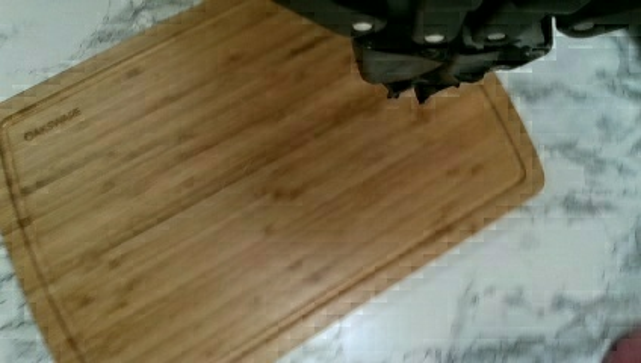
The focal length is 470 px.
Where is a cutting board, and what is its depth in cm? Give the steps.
Position in the image: (230, 192)
Edges: (24, 288), (407, 97)
Size in pixels = √((407 - 24)² + (288 - 97)²) = 428 px
Actual size ≈ 34.5 cm
Depth = focal length × actual size / size in pixels = 470 × 34.5 / 428 = 37.9 cm
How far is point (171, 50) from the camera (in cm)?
41.2
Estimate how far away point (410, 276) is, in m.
0.38
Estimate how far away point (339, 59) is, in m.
0.42
